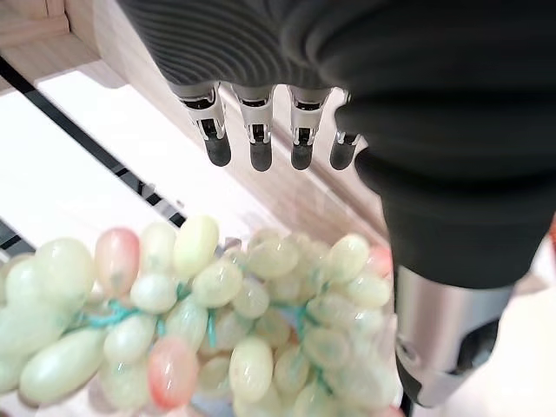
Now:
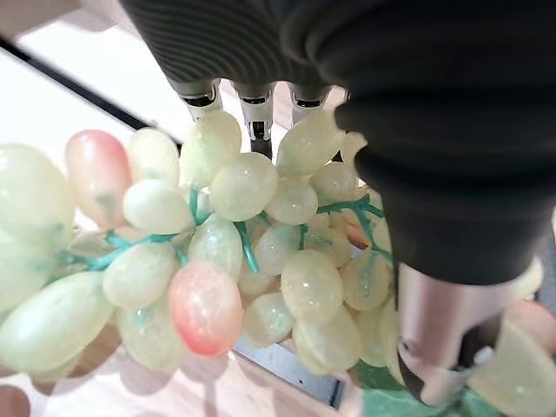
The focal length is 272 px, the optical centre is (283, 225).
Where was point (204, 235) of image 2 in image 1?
[182, 312]
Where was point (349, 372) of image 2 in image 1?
out of view
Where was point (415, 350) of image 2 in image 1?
on the gripper
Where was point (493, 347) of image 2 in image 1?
on the gripper
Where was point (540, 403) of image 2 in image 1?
out of view
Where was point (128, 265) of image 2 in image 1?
[120, 335]
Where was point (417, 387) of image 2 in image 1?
on the gripper
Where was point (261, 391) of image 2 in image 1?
out of view
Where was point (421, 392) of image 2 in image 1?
on the gripper
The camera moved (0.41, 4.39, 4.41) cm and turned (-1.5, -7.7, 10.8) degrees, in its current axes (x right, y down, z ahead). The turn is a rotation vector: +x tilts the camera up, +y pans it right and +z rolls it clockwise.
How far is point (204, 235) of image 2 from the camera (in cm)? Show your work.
Same point in image 1: (182, 312)
Lens distortion: small
Without the rotation = (182, 312) rotated by (1.5, 7.7, -10.8) degrees = (239, 315)
Parallax in y = 315 − 235 = 80 px
Pixels from centre = 315 − 225 = 90 px
Depth = (focal length × move down − pixels from centre × move ahead) ÷ parallax = (272 × 4.39 − 90 × 4.41) ÷ 80 = (1194.08 − 396.9) ÷ 80 = 797.18 ÷ 80 = 10.0 cm
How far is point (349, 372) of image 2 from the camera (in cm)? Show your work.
Same point in image 1: out of view, so can't triangulate
Estimated depth ≈ 10.2 cm
